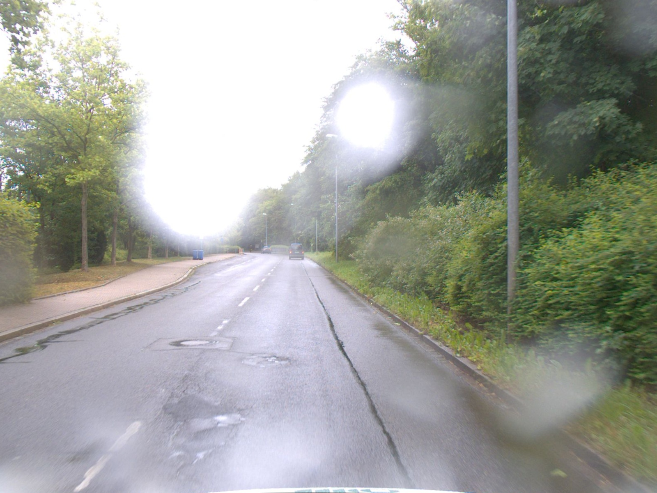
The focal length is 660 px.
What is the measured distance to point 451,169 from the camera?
1191 inches

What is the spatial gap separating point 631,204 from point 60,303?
13.9 metres

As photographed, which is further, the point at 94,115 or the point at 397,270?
the point at 94,115

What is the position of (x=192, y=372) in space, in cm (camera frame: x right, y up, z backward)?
(-164, -146, -801)

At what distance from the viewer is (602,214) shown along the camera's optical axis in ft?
27.2

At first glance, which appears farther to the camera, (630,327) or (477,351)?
(477,351)

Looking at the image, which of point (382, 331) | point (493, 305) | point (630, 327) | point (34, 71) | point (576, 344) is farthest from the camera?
point (34, 71)

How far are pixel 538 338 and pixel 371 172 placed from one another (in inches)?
1359

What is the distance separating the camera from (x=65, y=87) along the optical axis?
28678mm

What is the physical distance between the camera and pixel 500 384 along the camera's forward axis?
723 cm

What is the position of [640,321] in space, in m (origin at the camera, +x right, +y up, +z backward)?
(2.83, -0.65, -6.09)

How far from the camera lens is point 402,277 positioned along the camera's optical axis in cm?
1753

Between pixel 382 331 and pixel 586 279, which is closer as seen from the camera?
pixel 586 279

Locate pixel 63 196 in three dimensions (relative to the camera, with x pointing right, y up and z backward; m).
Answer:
(-11.99, 2.17, -29.66)

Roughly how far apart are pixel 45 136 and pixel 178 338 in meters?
21.7

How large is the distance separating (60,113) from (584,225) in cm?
2452

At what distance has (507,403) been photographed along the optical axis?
266 inches

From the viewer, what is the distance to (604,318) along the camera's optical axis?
261 inches

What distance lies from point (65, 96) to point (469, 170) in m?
20.0

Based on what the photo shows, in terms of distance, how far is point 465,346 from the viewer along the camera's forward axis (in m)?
9.35

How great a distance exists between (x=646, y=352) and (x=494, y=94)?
6.72 m

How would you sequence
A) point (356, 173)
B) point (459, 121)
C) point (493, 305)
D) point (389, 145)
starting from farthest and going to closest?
point (356, 173)
point (389, 145)
point (459, 121)
point (493, 305)

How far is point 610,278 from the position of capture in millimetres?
6303
